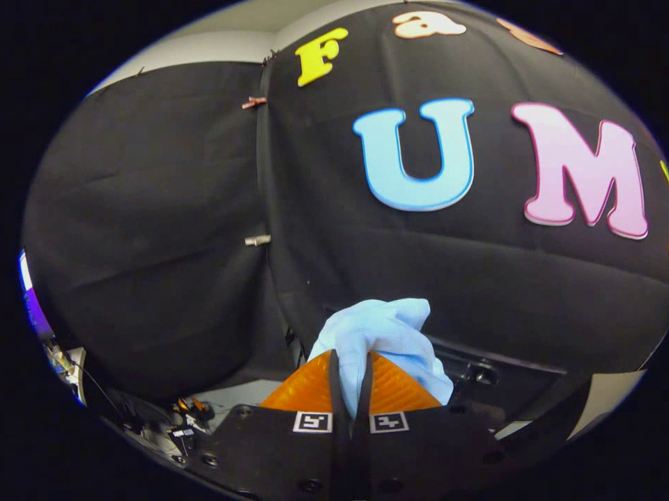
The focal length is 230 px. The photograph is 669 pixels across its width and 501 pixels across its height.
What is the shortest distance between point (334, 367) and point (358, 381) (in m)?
0.017

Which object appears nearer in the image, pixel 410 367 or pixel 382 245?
pixel 410 367

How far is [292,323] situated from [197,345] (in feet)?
1.507

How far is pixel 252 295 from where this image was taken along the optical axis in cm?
94.8

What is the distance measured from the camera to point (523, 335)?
381mm

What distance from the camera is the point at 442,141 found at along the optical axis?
42.4cm

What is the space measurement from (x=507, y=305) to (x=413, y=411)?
52.3cm

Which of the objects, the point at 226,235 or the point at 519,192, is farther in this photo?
the point at 226,235

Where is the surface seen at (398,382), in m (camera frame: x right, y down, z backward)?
(0.029, 0.072, -0.088)

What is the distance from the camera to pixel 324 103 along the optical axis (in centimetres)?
61.4

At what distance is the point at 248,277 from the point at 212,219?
1.045ft

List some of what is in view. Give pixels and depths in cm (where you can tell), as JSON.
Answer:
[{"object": "bunched pale blue cloth", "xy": [384, 334], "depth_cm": 13.1}, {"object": "small round fitting", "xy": [485, 376]}]

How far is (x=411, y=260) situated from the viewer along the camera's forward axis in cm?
57.6

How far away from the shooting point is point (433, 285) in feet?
1.796

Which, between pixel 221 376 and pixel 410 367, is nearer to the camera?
pixel 410 367

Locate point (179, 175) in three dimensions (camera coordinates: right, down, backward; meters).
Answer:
(-0.594, -0.331, -0.674)

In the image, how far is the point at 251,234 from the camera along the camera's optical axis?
2.996 feet

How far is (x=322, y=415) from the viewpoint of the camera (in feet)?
0.197
